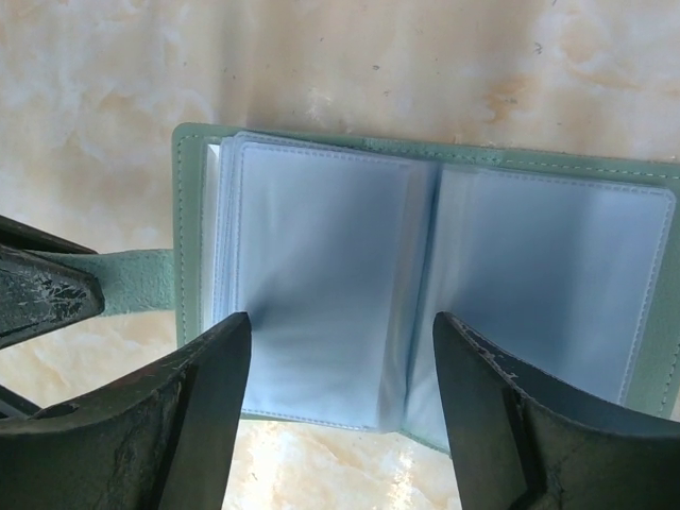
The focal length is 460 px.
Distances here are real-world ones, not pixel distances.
**Question:** Please determine how far apart the point at (203, 245) and the point at (500, 75) are. No need to be exact. Don't use digits.
**Answer:** Ten centimetres

**Question:** The point at (414, 131) and the point at (474, 452): distance? No need to be exact. Don't use digits.
**Answer:** Nine centimetres

**Question:** Which one is less deep in the scene, the point at (491, 490) or the point at (332, 352)?
**Answer:** The point at (491, 490)

**Question:** Work out how far the point at (203, 245) is from the camera's viewpoint. No need to be exact. Don't use digits.
**Answer:** Fifteen centimetres

